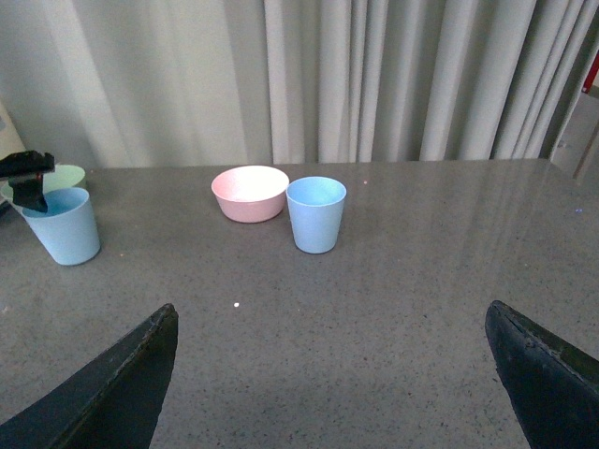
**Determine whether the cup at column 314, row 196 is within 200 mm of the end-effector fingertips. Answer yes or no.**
no

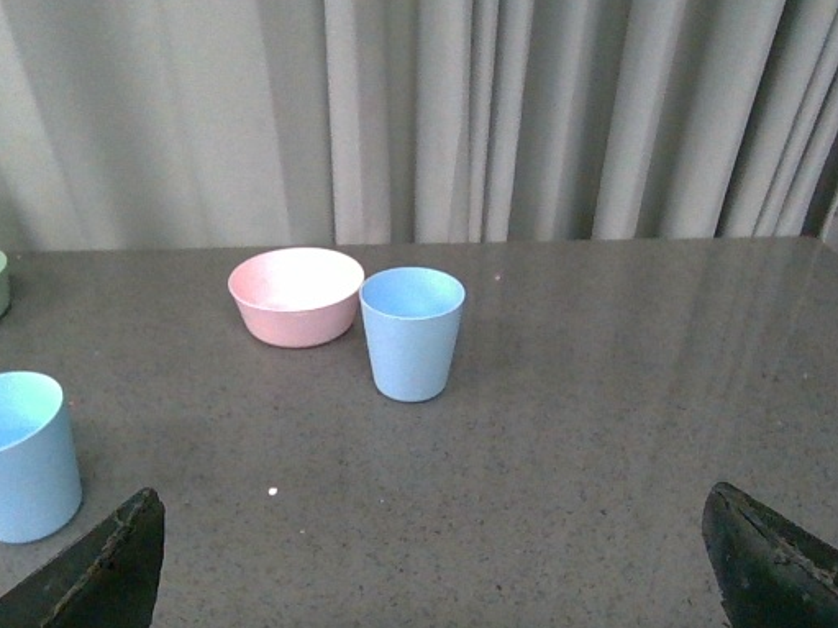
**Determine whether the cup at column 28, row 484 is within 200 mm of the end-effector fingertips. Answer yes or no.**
no

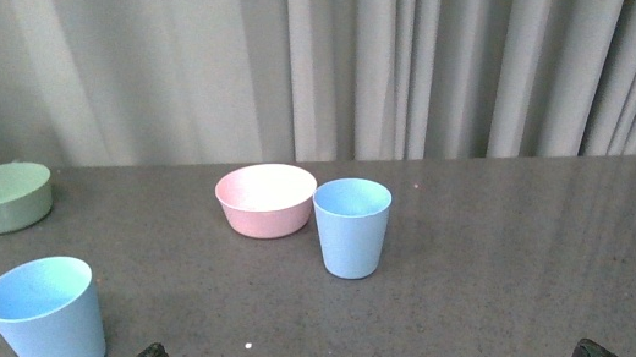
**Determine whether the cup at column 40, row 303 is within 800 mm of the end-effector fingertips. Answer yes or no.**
yes

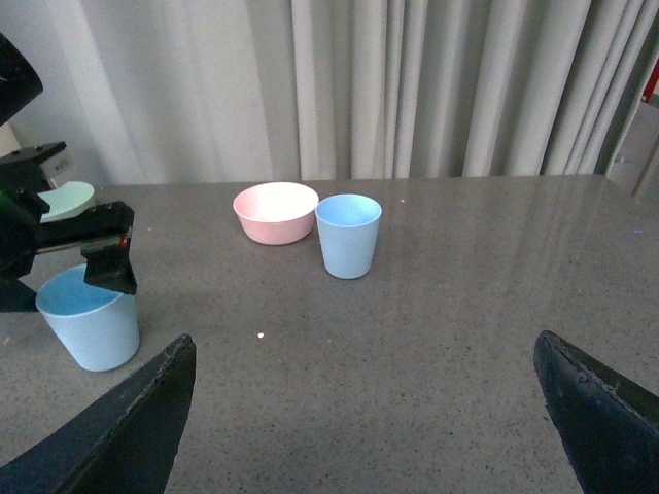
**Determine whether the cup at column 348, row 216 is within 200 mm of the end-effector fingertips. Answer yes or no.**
no

